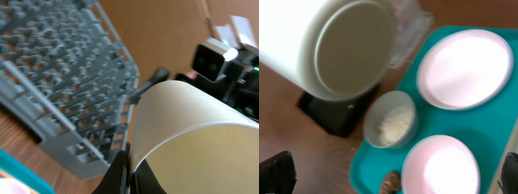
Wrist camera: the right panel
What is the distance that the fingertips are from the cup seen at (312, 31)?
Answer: ~0.065 m.
